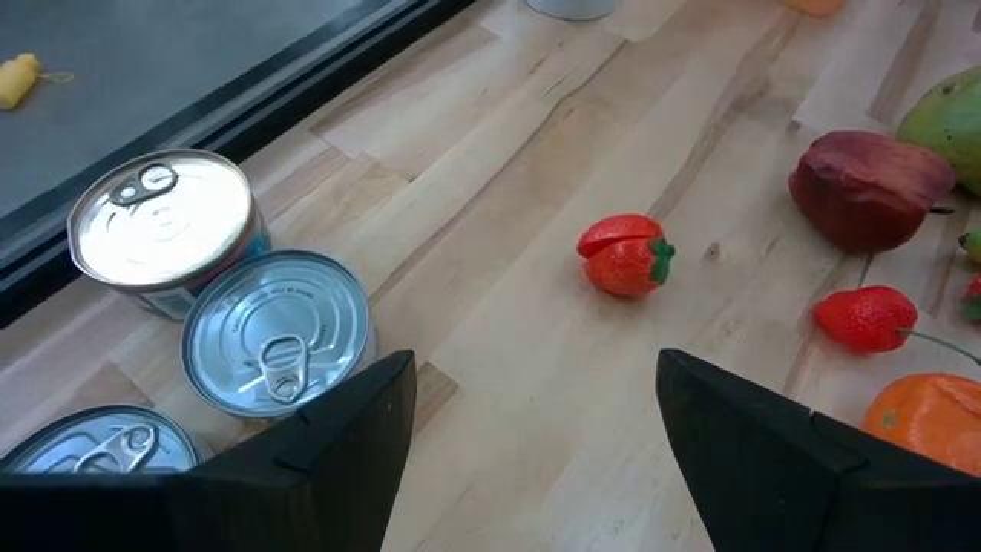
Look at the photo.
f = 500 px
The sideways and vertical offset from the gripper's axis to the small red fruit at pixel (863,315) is 18.4 cm right and 5.0 cm down.
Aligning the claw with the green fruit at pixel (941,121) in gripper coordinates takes 28.2 cm right and 4.3 cm up.
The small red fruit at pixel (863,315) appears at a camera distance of 25.9 cm.
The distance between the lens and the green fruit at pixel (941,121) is 32.2 cm.
